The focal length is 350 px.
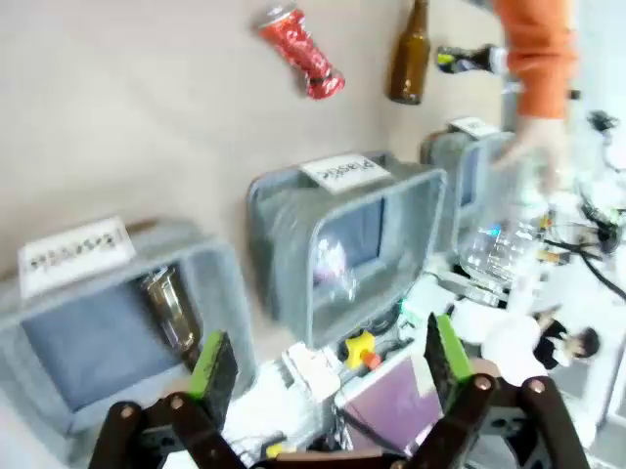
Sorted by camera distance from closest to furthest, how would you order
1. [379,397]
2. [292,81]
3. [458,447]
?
[458,447] → [292,81] → [379,397]

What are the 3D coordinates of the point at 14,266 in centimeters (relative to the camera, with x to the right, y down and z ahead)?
(-29.9, 2.6, 26.1)

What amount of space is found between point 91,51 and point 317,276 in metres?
0.384

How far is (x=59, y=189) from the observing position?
278 millimetres

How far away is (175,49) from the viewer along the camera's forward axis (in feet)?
1.013

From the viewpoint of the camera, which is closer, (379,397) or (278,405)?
(278,405)

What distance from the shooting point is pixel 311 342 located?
441mm

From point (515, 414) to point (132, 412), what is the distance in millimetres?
114

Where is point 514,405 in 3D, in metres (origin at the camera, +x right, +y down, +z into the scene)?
(0.060, 0.049, 0.086)

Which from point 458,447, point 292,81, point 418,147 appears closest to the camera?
point 458,447

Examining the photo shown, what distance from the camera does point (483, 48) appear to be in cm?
50.5

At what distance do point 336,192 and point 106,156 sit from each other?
10.20 inches

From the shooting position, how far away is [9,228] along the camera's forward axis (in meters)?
0.250

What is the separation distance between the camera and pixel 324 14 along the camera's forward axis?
405mm

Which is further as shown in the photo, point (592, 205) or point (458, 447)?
point (592, 205)

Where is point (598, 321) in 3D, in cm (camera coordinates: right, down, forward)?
(261.7, 75.8, 245.7)

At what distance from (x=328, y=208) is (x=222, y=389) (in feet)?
0.878

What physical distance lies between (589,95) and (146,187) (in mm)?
3426

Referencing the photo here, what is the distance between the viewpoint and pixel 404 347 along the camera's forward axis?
104.8cm

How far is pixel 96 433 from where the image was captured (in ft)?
1.118

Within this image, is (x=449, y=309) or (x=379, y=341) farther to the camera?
(x=379, y=341)

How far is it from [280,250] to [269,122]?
0.514ft

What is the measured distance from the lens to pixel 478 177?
0.808 meters
